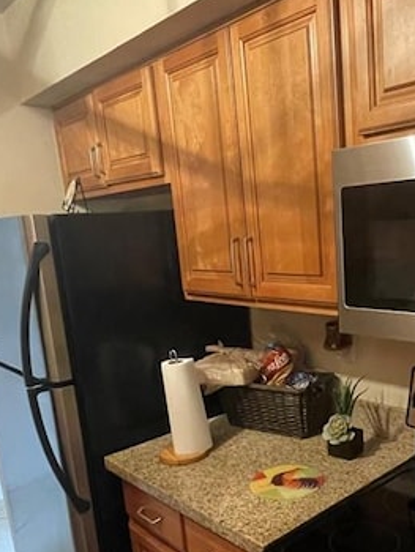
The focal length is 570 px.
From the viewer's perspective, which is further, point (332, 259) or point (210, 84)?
point (210, 84)

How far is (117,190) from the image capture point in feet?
7.51

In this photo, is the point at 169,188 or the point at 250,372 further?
the point at 169,188

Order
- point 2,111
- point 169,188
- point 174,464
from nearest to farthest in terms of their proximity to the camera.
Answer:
1. point 174,464
2. point 169,188
3. point 2,111

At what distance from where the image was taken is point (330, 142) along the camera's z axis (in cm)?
135

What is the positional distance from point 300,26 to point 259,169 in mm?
350

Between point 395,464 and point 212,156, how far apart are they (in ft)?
3.36

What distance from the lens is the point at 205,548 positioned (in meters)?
1.44

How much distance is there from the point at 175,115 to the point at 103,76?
492mm

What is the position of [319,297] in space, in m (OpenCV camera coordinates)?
(0.29, 0.06, 1.45)

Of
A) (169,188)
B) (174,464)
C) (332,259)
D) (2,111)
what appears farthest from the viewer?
(2,111)

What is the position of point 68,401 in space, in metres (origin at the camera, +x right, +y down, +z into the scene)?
(-0.41, 0.39, 1.80)

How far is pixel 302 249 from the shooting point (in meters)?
1.48

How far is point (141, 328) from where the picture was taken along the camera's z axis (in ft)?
6.38

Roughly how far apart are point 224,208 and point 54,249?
1.67 feet

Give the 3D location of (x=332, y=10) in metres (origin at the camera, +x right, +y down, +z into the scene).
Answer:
(0.29, -0.58, 1.33)

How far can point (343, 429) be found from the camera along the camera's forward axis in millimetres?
1568

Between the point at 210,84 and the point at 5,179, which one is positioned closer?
the point at 210,84

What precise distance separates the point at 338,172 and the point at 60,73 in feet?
4.43

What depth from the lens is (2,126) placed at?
2645 millimetres

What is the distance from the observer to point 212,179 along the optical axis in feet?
5.77

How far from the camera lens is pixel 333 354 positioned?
1.87 metres

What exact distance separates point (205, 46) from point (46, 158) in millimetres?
1236
